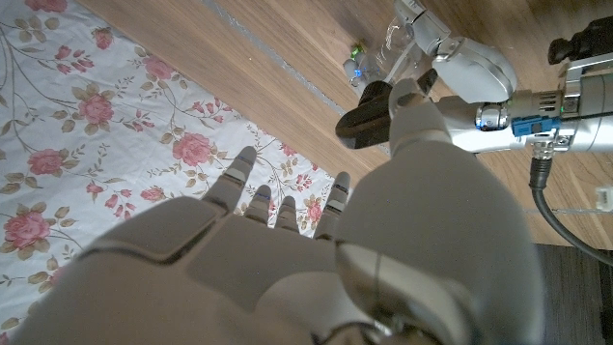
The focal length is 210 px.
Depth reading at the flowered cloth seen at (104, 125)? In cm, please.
about 47.6 centimeters
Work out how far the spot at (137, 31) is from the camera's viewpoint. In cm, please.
about 46.8 centimeters
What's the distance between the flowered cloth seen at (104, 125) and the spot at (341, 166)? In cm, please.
about 58.1 centimeters
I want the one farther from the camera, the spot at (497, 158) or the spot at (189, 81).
the spot at (189, 81)
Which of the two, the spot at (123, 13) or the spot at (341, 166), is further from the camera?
the spot at (341, 166)
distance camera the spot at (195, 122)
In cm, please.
about 56.2 centimeters
